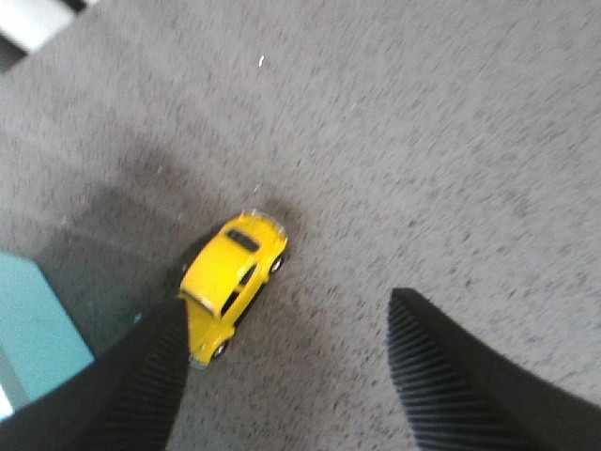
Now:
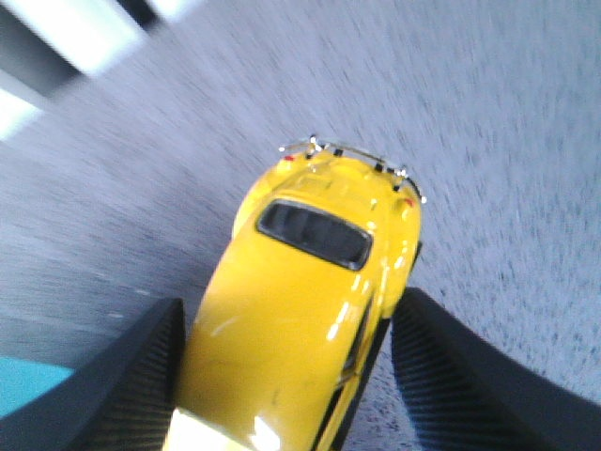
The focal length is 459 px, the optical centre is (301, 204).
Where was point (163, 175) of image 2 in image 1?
[91, 119]
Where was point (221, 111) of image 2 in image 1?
[129, 64]
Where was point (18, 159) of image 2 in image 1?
out of view
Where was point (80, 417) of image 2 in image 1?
on the gripper
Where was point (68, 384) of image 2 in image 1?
on the gripper
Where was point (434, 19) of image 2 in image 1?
out of view
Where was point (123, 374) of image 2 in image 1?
on the gripper
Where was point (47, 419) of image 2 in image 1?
on the gripper
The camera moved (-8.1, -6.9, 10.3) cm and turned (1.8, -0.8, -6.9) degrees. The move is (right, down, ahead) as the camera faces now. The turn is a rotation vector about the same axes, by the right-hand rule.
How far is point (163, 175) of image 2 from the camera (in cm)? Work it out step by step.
Match in image 1: (91, 119)
Lens distortion: small
Corrected for the turn = (91, 119) rotated by (-1.8, 0.8, 6.9) degrees = (111, 110)
Parallax in y = 110 - 175 = -65 px
Pixels from centre = 110 - 204 = -94 px
Depth = (focal length * move down - pixels from centre * move ahead) / parallax = (459 * (-6.9) - (-94) * 10.3) / (-65) = (-3167.1 - (-968.2)) / (-65) = -2198.9 / (-65) = 33.8 cm
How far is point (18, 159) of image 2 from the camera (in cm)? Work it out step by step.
Match in image 1: out of view, so can't triangulate
Depth ≈ 37.8 cm
